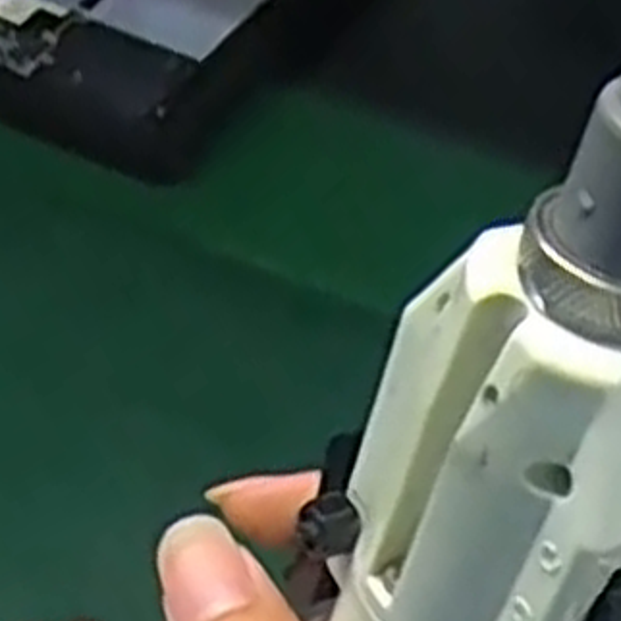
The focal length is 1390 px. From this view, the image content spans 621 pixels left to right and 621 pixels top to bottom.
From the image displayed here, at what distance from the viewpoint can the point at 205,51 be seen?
0.550 metres

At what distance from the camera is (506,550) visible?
16.1 cm

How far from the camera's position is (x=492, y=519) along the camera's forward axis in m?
0.160

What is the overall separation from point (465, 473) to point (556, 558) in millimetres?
14

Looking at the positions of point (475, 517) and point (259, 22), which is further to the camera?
point (259, 22)

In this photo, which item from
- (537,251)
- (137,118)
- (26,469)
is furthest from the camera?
(137,118)

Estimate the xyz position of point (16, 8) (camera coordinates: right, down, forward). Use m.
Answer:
(-0.116, -0.119, 0.564)

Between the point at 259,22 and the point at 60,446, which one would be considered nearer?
the point at 60,446

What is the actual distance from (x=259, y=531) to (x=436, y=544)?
0.240ft

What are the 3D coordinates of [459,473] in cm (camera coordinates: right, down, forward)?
(1.7, 1.9, 15.9)

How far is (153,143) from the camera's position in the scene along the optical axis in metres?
0.526

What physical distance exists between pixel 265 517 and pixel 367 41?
0.395m

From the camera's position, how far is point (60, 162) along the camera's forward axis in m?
0.522

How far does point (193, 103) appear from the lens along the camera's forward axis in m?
0.539

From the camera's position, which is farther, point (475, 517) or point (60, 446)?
point (60, 446)

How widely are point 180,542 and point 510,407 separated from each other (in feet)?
0.251

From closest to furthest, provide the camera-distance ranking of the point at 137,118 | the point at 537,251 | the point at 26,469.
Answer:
the point at 537,251, the point at 26,469, the point at 137,118

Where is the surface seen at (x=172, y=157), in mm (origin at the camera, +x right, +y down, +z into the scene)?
(-52, -57, 530)

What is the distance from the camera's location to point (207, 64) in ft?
1.804

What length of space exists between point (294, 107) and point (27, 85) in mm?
105

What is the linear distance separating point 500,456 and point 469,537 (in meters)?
0.014

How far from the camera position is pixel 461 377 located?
6.14 inches

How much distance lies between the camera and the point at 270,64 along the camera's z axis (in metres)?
0.569
